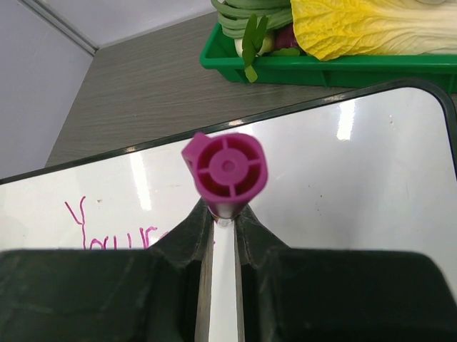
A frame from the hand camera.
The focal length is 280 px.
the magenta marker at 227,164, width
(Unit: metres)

0.017 m

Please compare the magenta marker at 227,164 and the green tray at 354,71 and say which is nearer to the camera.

The magenta marker

